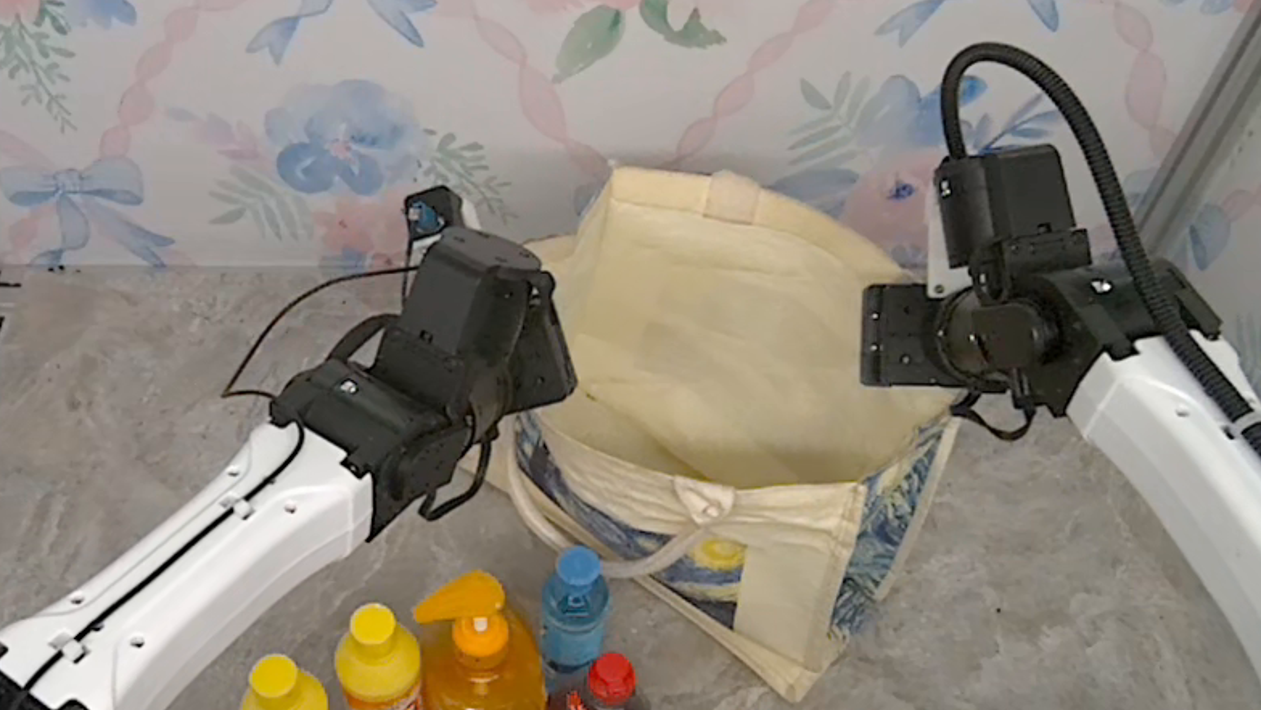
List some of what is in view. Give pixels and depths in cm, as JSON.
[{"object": "blue bottle at back", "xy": [575, 610], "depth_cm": 85.9}, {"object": "orange pump soap bottle", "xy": [486, 689], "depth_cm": 79.1}]
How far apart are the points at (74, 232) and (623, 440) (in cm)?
60.2
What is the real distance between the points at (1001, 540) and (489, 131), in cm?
59.0
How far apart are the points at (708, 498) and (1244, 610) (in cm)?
30.1
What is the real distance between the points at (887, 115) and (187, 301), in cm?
70.6
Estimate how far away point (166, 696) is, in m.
0.502
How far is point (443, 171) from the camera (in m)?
1.187
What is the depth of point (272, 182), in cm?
118.7
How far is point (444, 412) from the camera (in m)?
0.628
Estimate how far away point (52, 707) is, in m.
0.457
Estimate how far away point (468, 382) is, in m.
0.640
